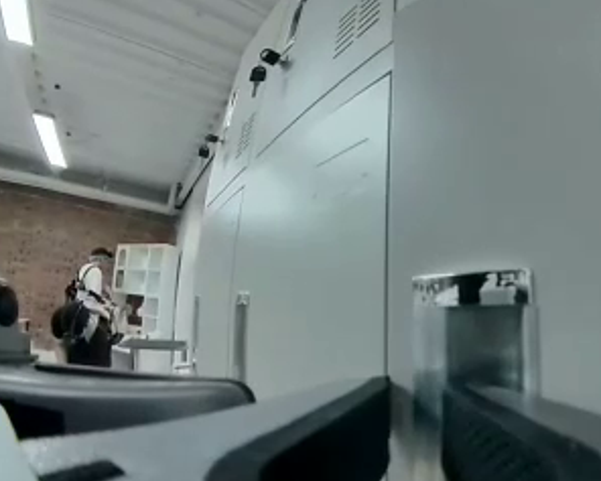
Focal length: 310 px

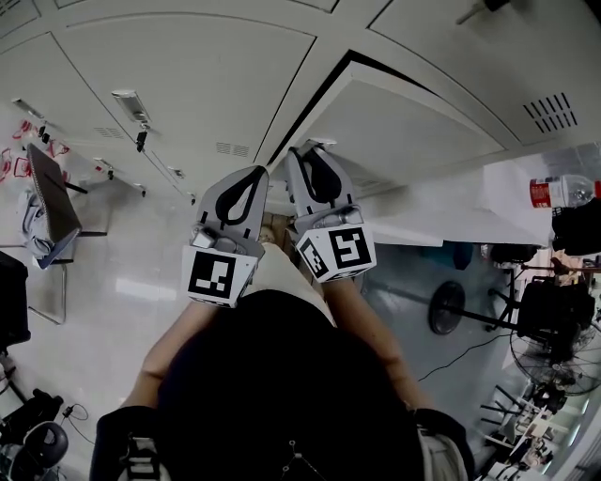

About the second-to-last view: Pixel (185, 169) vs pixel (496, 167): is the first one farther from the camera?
Yes
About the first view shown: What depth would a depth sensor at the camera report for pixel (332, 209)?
Looks like 0.221 meters.
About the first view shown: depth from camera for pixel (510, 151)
I'd estimate 0.105 meters.
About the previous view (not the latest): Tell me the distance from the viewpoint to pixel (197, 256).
Roughly 0.673 meters from the viewpoint.
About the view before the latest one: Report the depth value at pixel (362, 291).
I'd say 0.177 meters.
